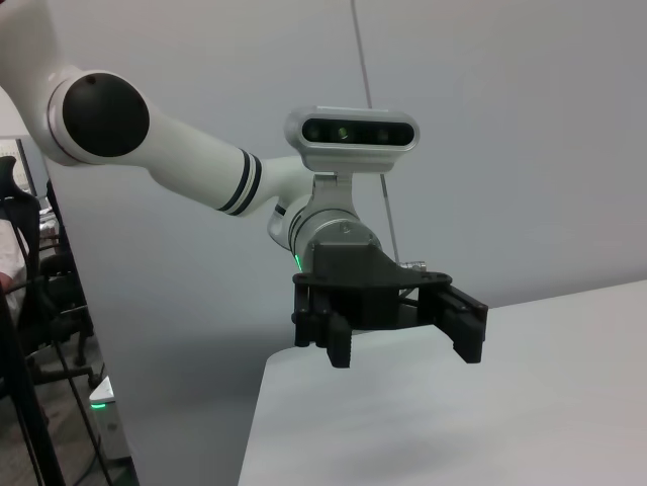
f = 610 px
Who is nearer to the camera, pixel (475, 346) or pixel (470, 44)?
That would be pixel (475, 346).
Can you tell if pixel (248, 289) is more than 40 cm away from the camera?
yes
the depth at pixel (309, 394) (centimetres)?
I'd say 68.5 cm.
